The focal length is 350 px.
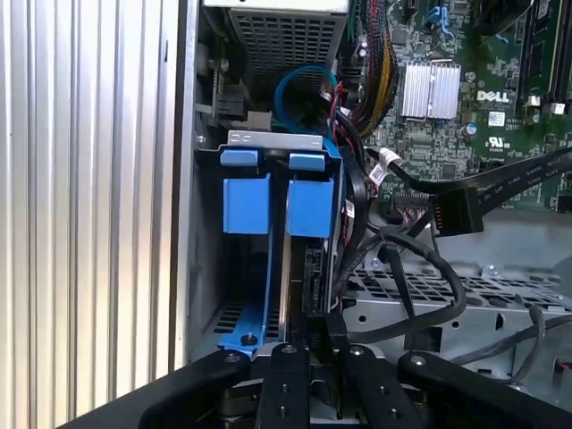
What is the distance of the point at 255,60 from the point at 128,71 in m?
0.169

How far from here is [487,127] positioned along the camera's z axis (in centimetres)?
29.2

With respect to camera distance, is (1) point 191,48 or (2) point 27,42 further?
(2) point 27,42

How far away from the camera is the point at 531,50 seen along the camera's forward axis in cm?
27.7

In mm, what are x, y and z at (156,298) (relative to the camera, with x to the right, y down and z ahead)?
(-123, 76, 333)

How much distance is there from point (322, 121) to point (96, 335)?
290 millimetres

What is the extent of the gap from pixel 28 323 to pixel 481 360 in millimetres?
388

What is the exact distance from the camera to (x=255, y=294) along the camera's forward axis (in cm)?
29.3

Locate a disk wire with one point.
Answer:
(420, 316)

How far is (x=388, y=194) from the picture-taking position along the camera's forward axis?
0.984 ft

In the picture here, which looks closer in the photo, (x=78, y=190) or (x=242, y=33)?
(x=242, y=33)

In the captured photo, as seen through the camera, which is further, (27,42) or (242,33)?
(27,42)

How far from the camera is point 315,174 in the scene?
168 mm

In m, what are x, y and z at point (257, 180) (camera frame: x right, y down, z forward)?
(-0.013, -0.017, 0.165)

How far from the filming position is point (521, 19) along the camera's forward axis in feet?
0.923

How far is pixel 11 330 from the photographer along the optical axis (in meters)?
0.336

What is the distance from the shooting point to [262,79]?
0.237 metres

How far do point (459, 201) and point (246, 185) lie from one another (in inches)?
3.67
